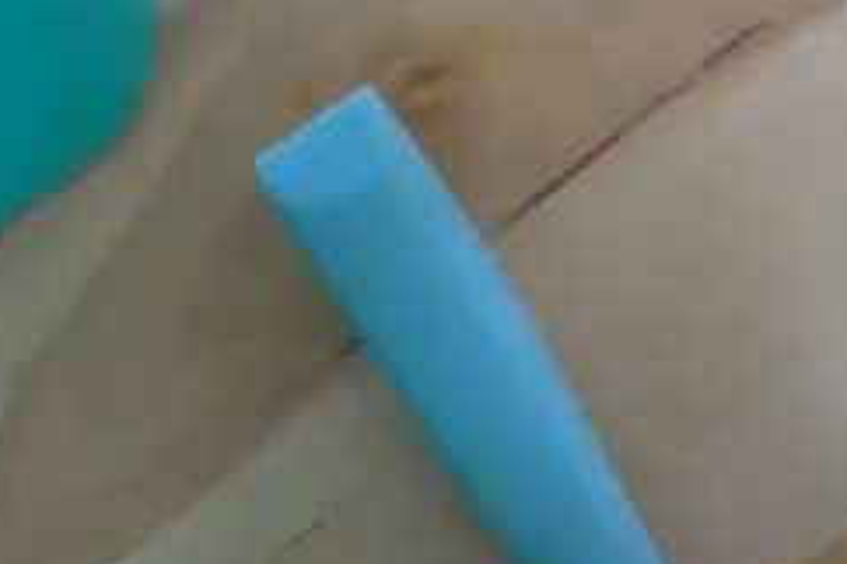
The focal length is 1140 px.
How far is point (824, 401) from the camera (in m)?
0.119
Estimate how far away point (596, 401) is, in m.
0.121
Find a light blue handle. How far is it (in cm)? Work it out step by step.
Position in the image: (376, 218)
Opposite edges: (502, 535), (606, 465)
Size in pixels = √((606 − 502)² + (535 − 465)²) = 125 px
Actual size ≈ 1.2 cm
Depth = focal length × actual size ÷ size in pixels = 1140 × 1.2 ÷ 125 = 10.9 cm
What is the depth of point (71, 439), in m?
0.125
